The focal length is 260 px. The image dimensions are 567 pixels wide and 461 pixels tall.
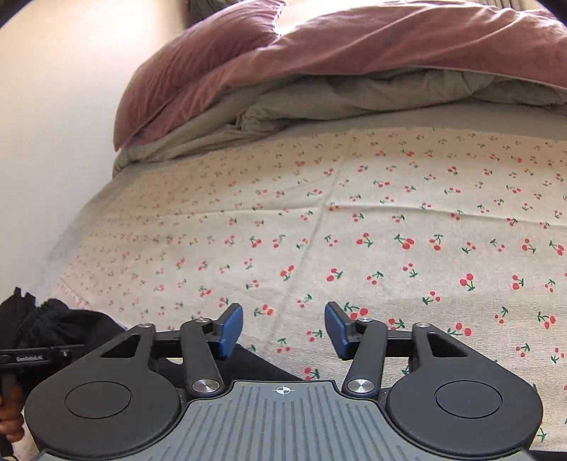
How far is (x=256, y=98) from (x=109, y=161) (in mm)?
1299

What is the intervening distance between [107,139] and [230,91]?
1.265 m

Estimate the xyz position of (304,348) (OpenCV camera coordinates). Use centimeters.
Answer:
(1.4, 7.4, 17.8)

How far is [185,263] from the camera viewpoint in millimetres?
305

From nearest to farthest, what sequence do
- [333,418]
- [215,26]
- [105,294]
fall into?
1. [333,418]
2. [105,294]
3. [215,26]

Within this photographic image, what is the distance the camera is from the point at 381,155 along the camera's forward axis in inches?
12.04

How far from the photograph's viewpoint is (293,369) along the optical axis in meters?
0.170

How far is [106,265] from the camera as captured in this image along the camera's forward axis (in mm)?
387

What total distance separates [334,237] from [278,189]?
119mm

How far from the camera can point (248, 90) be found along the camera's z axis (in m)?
0.458

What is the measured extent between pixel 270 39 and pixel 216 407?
0.605m

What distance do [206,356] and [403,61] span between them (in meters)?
0.455

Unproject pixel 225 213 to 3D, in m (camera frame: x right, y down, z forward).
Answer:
(-0.076, -0.040, 0.337)

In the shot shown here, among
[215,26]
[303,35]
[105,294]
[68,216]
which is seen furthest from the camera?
[68,216]

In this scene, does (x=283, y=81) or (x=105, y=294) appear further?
(x=283, y=81)

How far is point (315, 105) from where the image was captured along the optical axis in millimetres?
417

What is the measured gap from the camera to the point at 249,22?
1.426ft

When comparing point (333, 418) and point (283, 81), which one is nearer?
point (333, 418)

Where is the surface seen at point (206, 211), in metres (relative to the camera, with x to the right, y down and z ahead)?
(-0.110, -0.046, 0.360)

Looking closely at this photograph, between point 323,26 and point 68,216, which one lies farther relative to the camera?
point 68,216

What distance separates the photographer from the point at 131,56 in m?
1.236

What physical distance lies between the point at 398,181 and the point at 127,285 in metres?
0.372

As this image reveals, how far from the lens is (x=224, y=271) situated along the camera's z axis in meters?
0.265
